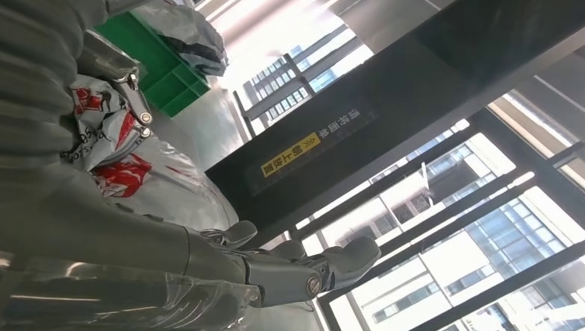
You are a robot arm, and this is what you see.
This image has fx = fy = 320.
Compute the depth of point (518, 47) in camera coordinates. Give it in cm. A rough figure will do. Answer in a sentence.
Point (518, 47) sits 36 centimeters from the camera.
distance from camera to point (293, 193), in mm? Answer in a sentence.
Looking through the camera, point (293, 193) is about 414 millimeters away.
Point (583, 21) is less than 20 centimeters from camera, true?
No
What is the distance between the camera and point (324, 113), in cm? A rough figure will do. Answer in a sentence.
Point (324, 113) appears at a camera distance of 45 centimeters.
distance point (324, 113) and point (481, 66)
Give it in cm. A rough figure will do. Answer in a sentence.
As the crow flies, point (324, 113) to point (481, 66) is 20 centimeters.
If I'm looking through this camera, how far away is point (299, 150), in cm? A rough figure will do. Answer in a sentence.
The range from the camera to point (299, 150) is 44 centimeters.
